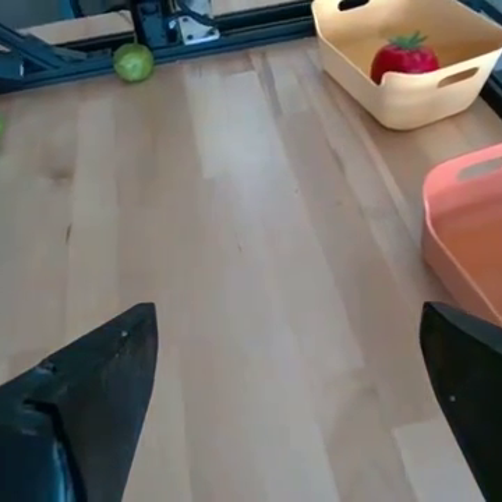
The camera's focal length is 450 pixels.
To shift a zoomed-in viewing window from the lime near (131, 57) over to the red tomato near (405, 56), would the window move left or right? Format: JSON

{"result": "right"}

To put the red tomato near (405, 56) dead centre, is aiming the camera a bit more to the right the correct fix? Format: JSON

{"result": "yes"}

